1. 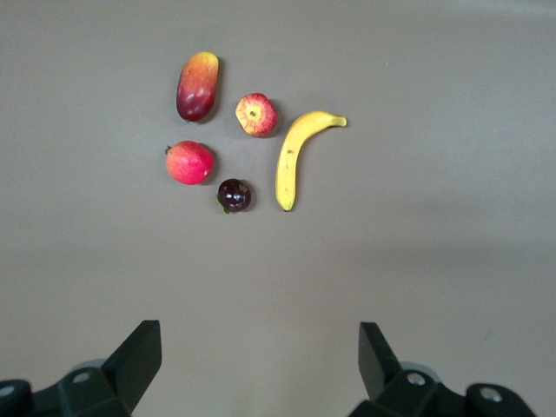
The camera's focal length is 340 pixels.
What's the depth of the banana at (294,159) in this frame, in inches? 23.0
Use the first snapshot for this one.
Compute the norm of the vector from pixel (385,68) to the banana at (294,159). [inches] 8.9
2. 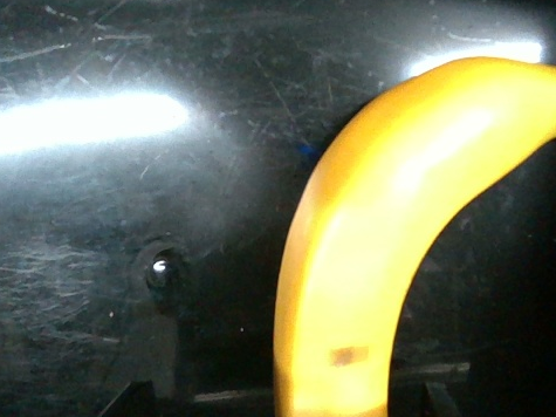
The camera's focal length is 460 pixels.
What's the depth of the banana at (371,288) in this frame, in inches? 4.6
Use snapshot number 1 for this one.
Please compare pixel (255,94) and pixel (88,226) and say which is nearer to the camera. pixel (255,94)
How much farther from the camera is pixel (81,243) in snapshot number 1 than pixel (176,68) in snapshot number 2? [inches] 21.1
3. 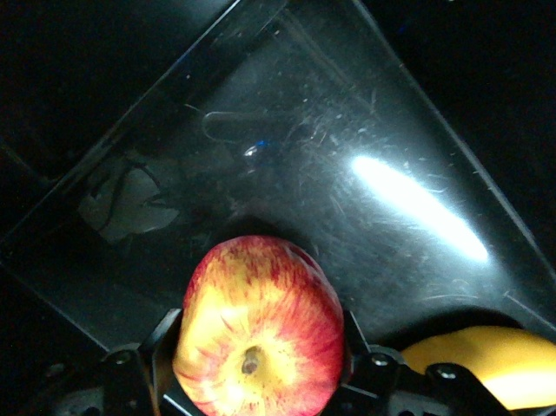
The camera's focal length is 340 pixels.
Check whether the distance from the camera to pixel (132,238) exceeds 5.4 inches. Yes.
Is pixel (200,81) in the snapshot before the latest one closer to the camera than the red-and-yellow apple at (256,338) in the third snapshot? No.
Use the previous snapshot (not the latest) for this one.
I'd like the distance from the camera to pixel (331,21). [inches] 5.7
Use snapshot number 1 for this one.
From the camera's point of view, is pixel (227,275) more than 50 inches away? No.
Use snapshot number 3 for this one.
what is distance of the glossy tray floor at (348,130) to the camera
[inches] 6.6
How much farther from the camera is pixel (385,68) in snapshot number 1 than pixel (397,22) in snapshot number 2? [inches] 17.3
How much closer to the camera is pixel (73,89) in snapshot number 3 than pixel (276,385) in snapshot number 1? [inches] 20.7
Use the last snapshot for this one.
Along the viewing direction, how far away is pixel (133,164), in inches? 6.6
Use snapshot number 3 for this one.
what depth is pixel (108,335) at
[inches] 7.5
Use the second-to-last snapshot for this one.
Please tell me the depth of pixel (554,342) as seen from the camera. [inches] 6.1
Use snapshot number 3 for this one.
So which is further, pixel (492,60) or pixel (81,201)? pixel (81,201)
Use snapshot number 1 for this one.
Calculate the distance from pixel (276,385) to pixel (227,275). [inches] 9.8
